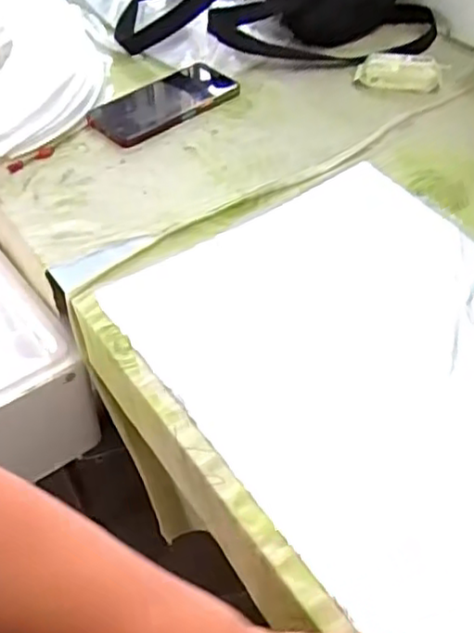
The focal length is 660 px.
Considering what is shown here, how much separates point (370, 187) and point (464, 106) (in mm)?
184

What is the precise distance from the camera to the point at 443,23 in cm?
84.6

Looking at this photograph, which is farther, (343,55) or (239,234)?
(343,55)

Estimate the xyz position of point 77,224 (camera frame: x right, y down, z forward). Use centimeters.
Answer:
(-15.1, -8.6, 63.1)

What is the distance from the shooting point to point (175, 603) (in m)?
0.30

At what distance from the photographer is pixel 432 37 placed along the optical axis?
813mm

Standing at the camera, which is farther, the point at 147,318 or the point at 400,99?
the point at 400,99

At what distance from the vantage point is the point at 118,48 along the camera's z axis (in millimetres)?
856

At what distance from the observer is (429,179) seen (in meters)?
0.66

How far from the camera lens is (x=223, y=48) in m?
0.82

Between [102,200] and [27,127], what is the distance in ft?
0.40

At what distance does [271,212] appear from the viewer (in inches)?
24.60

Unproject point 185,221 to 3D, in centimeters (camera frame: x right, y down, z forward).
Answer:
(-4.7, -8.6, 61.7)

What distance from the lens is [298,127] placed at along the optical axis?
0.71m

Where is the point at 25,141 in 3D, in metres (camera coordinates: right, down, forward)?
(-0.220, -0.179, 0.700)

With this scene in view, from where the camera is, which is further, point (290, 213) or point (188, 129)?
point (188, 129)

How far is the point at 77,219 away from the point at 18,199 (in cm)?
6.8

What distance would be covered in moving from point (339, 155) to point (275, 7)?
25.0cm

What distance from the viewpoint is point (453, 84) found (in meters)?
0.76

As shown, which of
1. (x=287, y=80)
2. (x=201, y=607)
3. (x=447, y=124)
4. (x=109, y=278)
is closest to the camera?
(x=201, y=607)

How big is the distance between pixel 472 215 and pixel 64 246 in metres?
0.38

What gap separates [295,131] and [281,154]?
3.3 cm

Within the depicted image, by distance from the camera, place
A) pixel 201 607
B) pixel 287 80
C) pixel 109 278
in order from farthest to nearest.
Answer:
pixel 287 80
pixel 109 278
pixel 201 607
